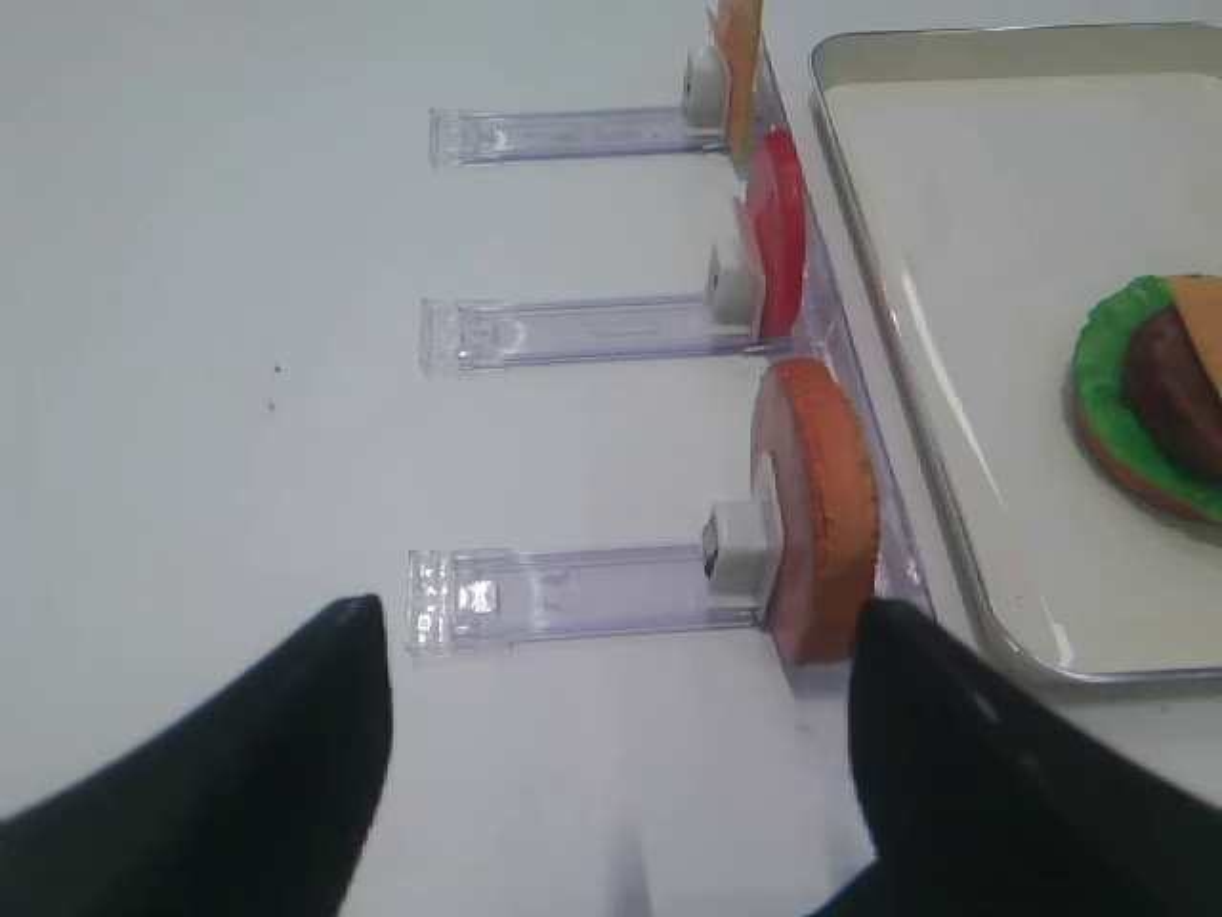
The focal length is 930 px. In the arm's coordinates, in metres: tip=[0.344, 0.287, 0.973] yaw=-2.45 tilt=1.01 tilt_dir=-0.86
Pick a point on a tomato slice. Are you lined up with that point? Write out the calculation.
Tomato slice: pixel (776, 258)
Going straight down, the gripper lands at: (636, 911)
Gap right in the picture: about 0.063 m
Gap up in the picture: about 0.222 m
Picture right, in the arm's axes = (cos(yaw), sin(yaw)) = (cos(-2.45), sin(-2.45)) = (-0.770, -0.638)
Picture up, in the arm's axes = (-sin(yaw), cos(yaw)) = (0.638, -0.770)
Move = gap right * picture right + gap up * picture up = 0.063 * (-0.770, -0.638) + 0.222 * (0.638, -0.770) = (0.093, -0.211) m
Target = tip + move = (0.344, 0.287) + (0.093, -0.211) = (0.437, 0.076) m
Distance to move = sqrt(0.093^2 + (-0.211)^2) = 0.231 m
Lined up (within 0.02 m)? 0.231 >= 0.02, so no
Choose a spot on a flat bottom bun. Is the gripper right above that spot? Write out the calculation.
Flat bottom bun: pixel (821, 509)
Going straight down, the gripper lands at: (636, 911)
Gap right in the picture: about 0.054 m
Gap up in the picture: about 0.080 m
Picture right, in the arm's axes = (cos(yaw), sin(yaw)) = (cos(-2.45), sin(-2.45)) = (-0.770, -0.638)
Picture up, in the arm's axes = (-sin(yaw), cos(yaw)) = (0.638, -0.770)
Move = gap right * picture right + gap up * picture up = 0.054 * (-0.770, -0.638) + 0.080 * (0.638, -0.770) = (0.009, -0.096) m
Target = tip + move = (0.344, 0.287) + (0.009, -0.096) = (0.353, 0.191) m
Distance to move = sqrt(0.009^2 + (-0.096)^2) = 0.096 m
Lined up (within 0.02 m)? 0.096 >= 0.02, so no
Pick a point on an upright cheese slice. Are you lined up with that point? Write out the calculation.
Upright cheese slice: pixel (741, 60)
Going straight down, the gripper lands at: (636, 911)
Gap right in the picture: about 0.060 m
Gap up in the picture: about 0.349 m
Picture right, in the arm's axes = (cos(yaw), sin(yaw)) = (cos(-2.45), sin(-2.45)) = (-0.770, -0.638)
Picture up, in the arm's axes = (-sin(yaw), cos(yaw)) = (0.638, -0.770)
Move = gap right * picture right + gap up * picture up = 0.060 * (-0.770, -0.638) + 0.349 * (0.638, -0.770) = (0.176, -0.307) m
Target = tip + move = (0.344, 0.287) + (0.176, -0.307) = (0.520, -0.020) m
Distance to move = sqrt(0.176^2 + (-0.307)^2) = 0.354 m
Lined up (within 0.02 m)? 0.354 >= 0.02, so no
